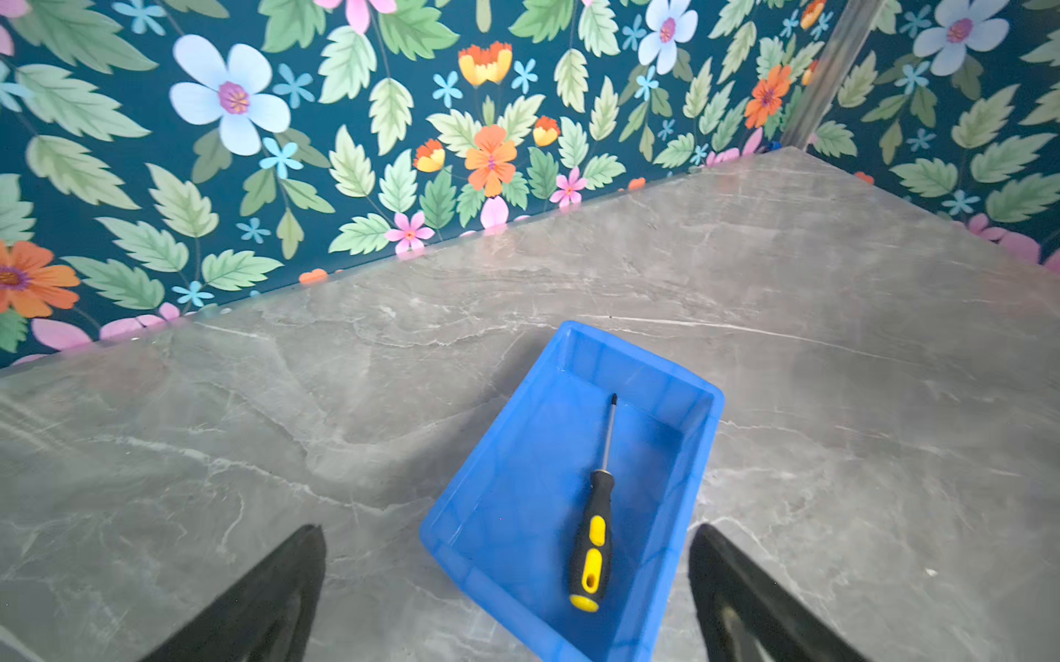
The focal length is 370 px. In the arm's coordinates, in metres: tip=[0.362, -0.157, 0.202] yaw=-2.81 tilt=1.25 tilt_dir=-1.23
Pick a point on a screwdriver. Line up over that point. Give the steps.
Screwdriver: pixel (593, 534)
Spot straight below the gripper: (513, 637)
Gap right in the image ≈ 0.054 m
Gap up in the image ≈ 0.054 m
Image right, in the arm's axes = (cos(yaw), sin(yaw)) = (cos(-2.81), sin(-2.81)) = (-0.946, -0.326)
Image up, in the arm's axes = (-sin(yaw), cos(yaw)) = (0.326, -0.946)
Move = gap right × image right + gap up × image up = 0.054 × (-0.946, -0.326) + 0.054 × (0.326, -0.946) = (-0.033, -0.069) m
Target = tip + move = (0.362, -0.157) + (-0.033, -0.069) = (0.329, -0.226) m
Distance to move = √((-0.033)² + (-0.069)²) = 0.076 m
Already lined up (within 0.02 m)? 0.076 ≥ 0.02, so no
